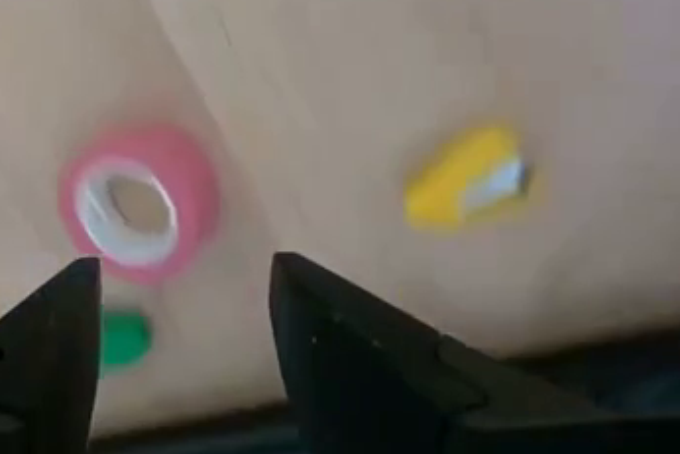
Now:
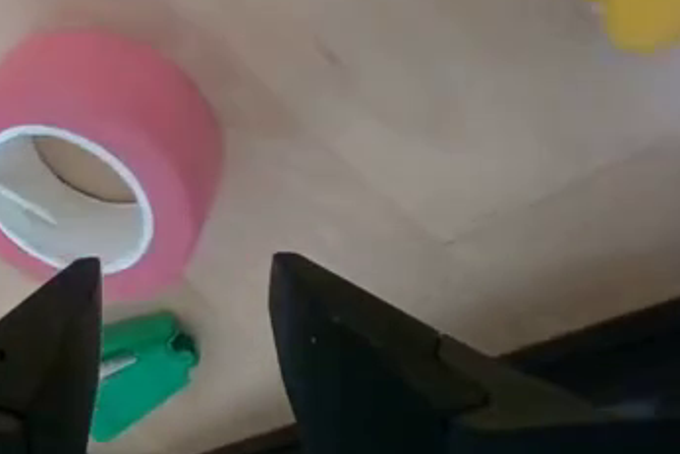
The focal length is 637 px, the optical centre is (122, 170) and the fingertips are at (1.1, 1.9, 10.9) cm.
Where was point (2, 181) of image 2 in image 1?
[95, 193]
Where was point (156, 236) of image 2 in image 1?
[178, 244]
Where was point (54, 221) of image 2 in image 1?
[111, 223]
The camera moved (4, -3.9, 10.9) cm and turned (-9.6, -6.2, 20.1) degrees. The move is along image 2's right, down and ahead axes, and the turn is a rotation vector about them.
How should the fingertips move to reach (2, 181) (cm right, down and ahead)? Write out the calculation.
Match in image 1: (95, 193)
Lens distortion: small
With the camera's turn undone = (95, 193) rotated by (9.6, 6.2, -20.1) degrees = (154, 84)
Disparity in x = 154 - 2 = 152 px
Pixels from centre = 154 - 122 = 32 px
Depth = (focal length · move right - pixels from centre · move ahead) / disparity = (637 · 4 - 32 · 10.9) / 152 = (2548 - 348.8) / 152 = 2199.2 / 152 = 14.5 cm
Right of the camera = (x - centre x) · depth / focal length = (2 - 122) · 14.5 / 637 = -2.7 cm
Down from the camera = (y - centre y) · depth / focal length = (181 - 170) · 14.5 / 637 = 0.3 cm
From the fingertips = (right, down, depth) - fingertips = (-2.7, 0.3, 14.5) - (1.1, 1.9, 10.9) = (-3.8, -1.6, 3.6) cm
Would closing now pinch that exact spot? no
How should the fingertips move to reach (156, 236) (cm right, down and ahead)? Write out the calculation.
Match in image 1: (178, 244)
Lens distortion: small
With the camera's turn undone = (178, 244) rotated by (9.6, 6.2, -20.1) degrees = (251, 103)
Disparity in y = 103 - 236 = -133 px
Pixels from centre = 103 - 170 = -67 px
Depth = (focal length · move down - pixels from centre · move ahead) / disparity = (637 · (-3.9) - (-67) · 10.9) / (-133) = (-2484.3 - (-730.3)) / (-133) = -1754 / (-133) = 13.2 cm
Right of the camera = (x - centre x) · depth / focal length = (156 - 122) · 13.2 / 637 = 0.7 cm
Down from the camera = (y - centre y) · depth / focal length = (236 - 170) · 13.2 / 637 = 1.4 cm
From the fingertips = (right, down, depth) - fingertips = (0.7, 1.4, 13.2) - (1.1, 1.9, 10.9) = (-0.4, -0.5, 2.3) cm
Would closing now pinch that exact spot? no
